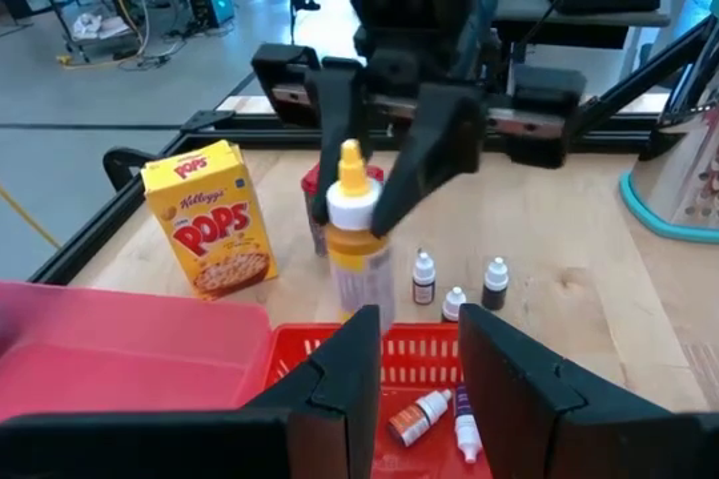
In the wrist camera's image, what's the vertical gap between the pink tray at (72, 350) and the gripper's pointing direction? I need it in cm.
14.4 cm down

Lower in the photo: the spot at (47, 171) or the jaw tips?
the jaw tips

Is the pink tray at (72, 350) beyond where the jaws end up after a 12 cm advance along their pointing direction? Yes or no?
yes

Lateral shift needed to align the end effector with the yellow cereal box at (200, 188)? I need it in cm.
13.9 cm to the left

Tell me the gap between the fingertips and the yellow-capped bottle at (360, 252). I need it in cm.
10.3 cm

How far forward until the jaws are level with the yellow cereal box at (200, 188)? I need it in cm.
21.1 cm

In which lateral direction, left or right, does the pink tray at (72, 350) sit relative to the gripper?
left

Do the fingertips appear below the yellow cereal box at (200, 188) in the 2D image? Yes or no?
yes

